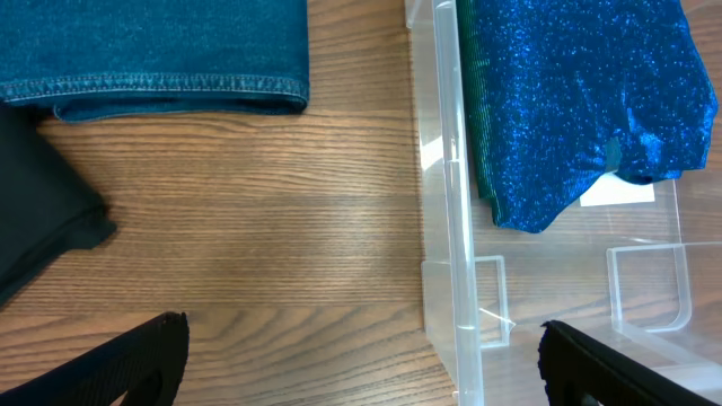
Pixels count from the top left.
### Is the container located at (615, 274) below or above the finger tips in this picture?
above

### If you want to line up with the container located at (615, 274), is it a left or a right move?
right

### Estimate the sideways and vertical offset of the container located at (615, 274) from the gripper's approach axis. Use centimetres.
22.7 cm to the right, then 12.8 cm down

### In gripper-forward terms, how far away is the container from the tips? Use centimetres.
19.5 cm

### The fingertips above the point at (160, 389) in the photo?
yes

